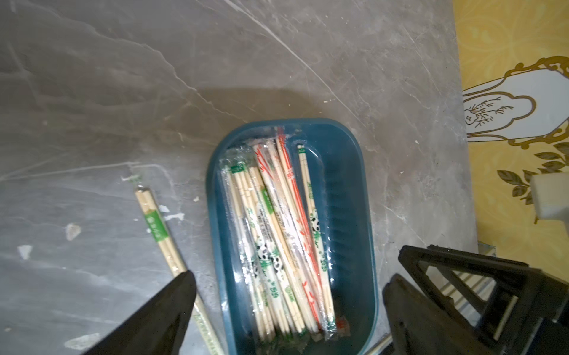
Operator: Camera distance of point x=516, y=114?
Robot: Roughly 41.5cm
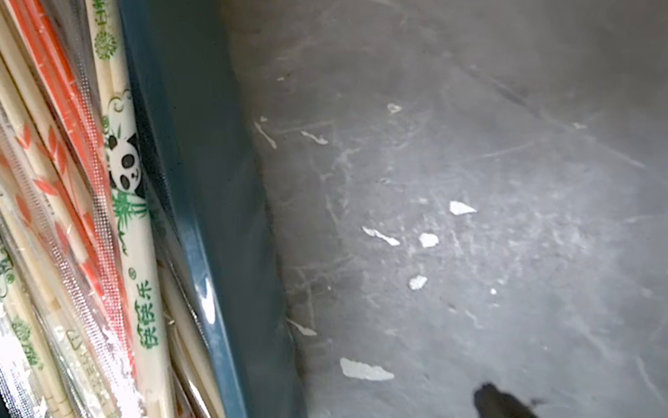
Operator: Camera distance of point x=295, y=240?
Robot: Roughly 18.5cm
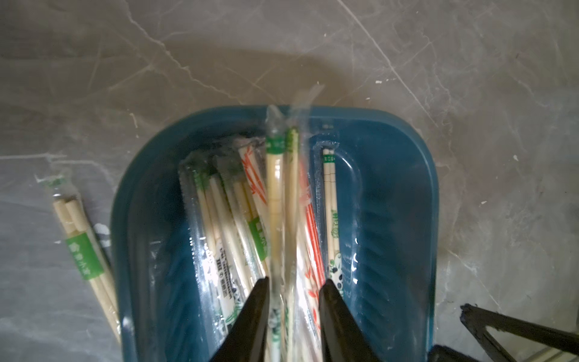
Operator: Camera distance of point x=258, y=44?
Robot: Roughly 14.5cm
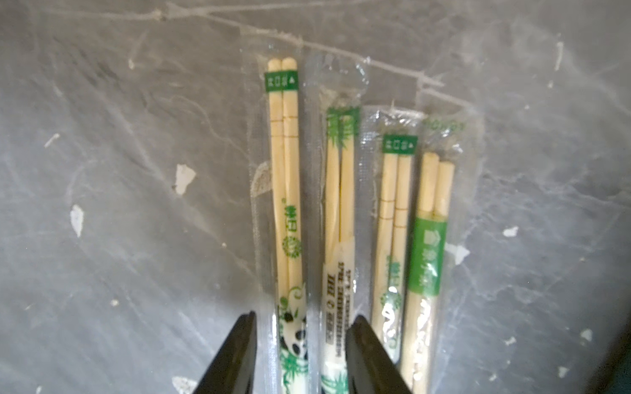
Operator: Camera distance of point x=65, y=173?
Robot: Roughly 9.6cm
